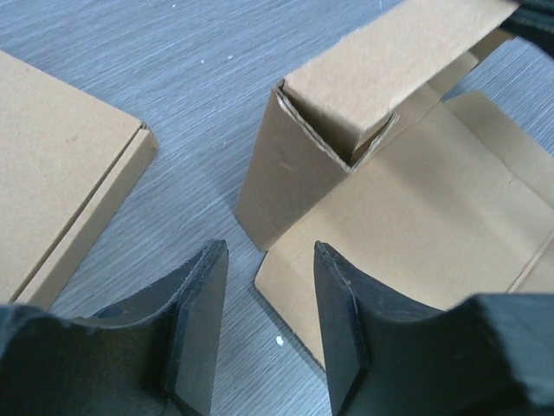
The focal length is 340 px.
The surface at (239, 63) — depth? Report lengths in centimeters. 25.8 centimeters
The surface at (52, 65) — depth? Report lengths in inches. 9.1 inches
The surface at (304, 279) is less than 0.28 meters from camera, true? yep
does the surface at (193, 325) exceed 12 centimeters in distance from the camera nope
